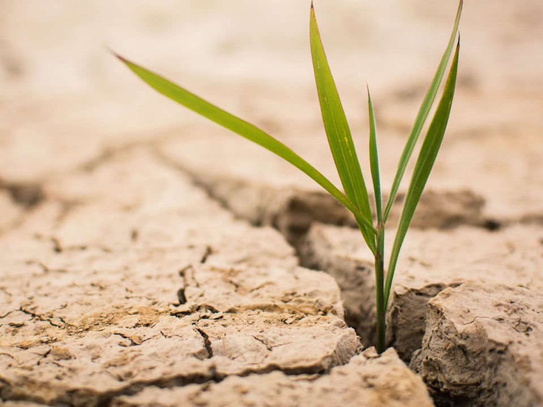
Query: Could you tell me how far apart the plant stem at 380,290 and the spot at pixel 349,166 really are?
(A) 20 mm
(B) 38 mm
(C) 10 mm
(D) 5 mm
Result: B
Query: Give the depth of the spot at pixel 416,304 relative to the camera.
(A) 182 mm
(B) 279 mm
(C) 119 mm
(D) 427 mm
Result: A
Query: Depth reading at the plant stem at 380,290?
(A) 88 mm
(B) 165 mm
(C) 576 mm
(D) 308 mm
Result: B
